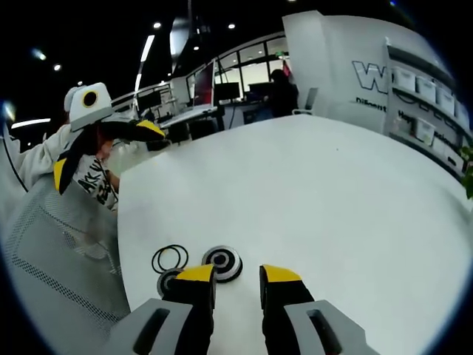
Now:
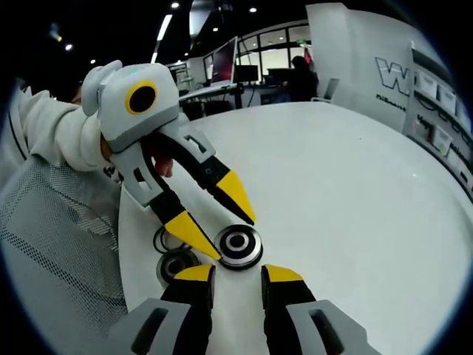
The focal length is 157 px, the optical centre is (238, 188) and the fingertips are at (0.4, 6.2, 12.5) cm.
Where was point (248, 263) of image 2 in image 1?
[230, 276]
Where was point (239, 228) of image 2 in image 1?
[221, 249]
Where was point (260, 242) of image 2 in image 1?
[239, 259]
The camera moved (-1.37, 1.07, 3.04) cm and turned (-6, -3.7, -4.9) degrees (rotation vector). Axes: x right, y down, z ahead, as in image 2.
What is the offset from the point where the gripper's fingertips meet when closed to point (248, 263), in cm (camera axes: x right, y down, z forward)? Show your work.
In image 1: (230, 276)
Lens distortion: too large to triangulate
Estimated depth: about 12.2 cm
Right of the camera: about 0.8 cm
Down from the camera: about 6.4 cm
Offset = (right, down, depth) - fingertips = (0.8, 6.4, 12.2) - (0.4, 6.2, 12.5) = (0.4, 0.2, -0.3) cm
Would closing now pinch that exact spot? yes
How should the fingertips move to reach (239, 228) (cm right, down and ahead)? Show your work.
In image 1: (221, 249)
Lens distortion: too large to triangulate
Estimated depth: about 14.4 cm
Right of the camera = (x - centre x) * depth / focal length = (239 - 238) * 14.4 / 157 = 0.1 cm
Down from the camera = (y - centre y) * depth / focal length = (228 - 188) * 14.4 / 157 = 3.7 cm
Offset = (right, down, depth) - fingertips = (0.1, 3.7, 14.4) - (0.4, 6.2, 12.5) = (-0.3, -2.5, 1.9) cm
Would closing now pinch that exact spot? no
